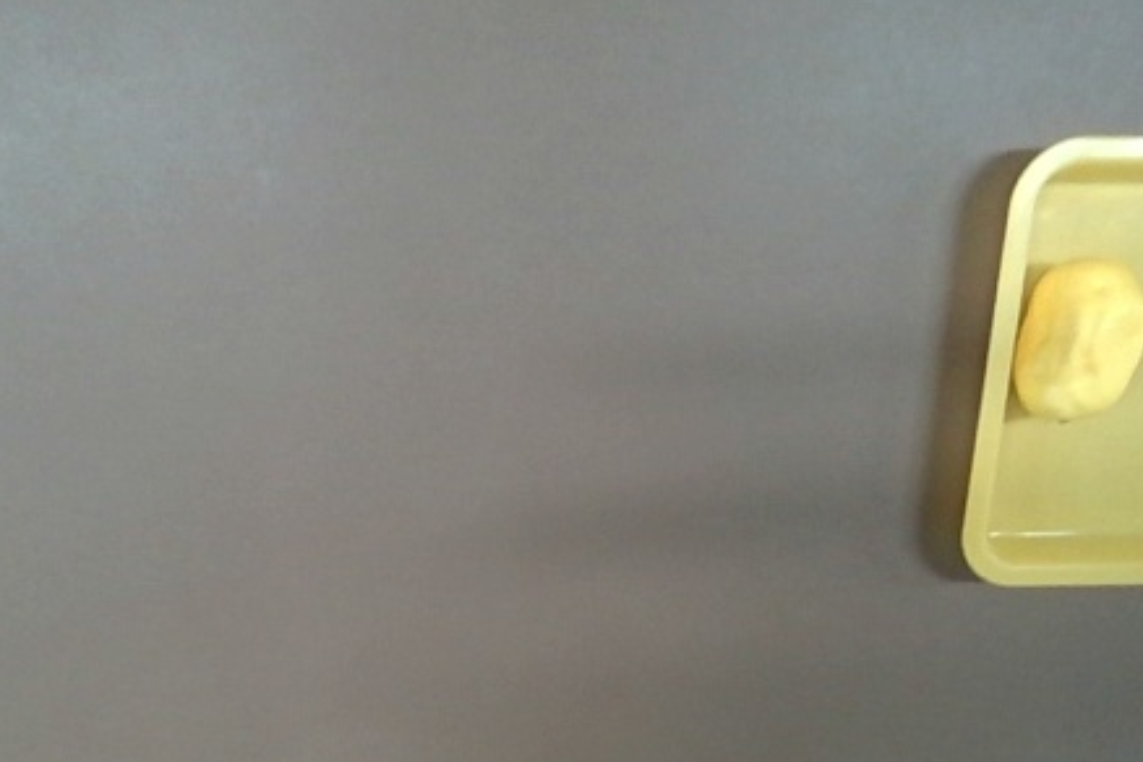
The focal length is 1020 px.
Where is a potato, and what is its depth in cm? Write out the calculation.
Pixel: (1086, 324)
Endpoints: (1057, 418), (1106, 261)
Apparent size = √((1106 - 1057)² + (418 - 261)²) = 164 px
True size ≈ 9.0 cm
Distance from the camera = focal length · true size / apparent size = 1020 · 9.0 / 164 = 56.0 cm
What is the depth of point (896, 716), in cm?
66.7
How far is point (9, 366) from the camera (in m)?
0.605
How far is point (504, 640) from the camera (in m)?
0.651
